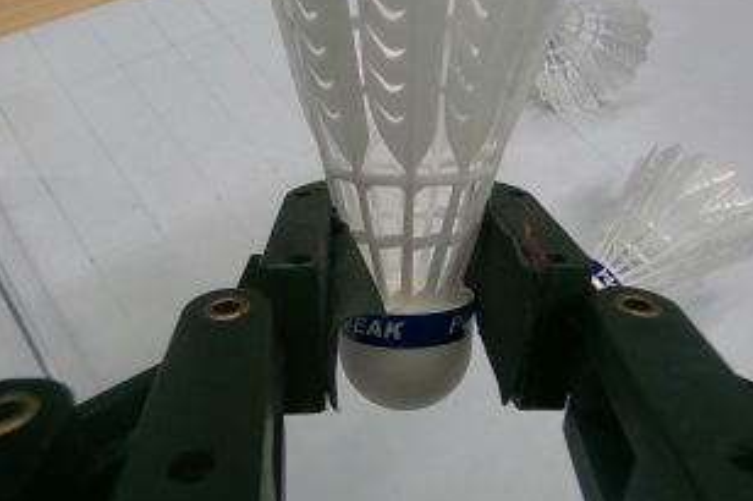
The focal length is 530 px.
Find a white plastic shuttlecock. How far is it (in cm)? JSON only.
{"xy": [683, 228], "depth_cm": 21.1}
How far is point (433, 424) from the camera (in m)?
0.20
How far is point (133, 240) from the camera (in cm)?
22.9
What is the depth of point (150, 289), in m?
0.22
